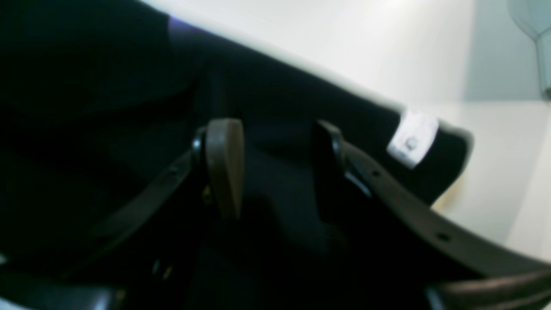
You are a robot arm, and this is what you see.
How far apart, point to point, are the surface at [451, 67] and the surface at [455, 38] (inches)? 1.7 in.
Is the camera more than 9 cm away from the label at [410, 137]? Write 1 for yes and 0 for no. 1
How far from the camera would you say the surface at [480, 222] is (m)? 0.222 m.
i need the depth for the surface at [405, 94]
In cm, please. 23.2 cm.
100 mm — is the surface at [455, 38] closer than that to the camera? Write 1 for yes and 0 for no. 0
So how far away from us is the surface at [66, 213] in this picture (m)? 0.154 m.
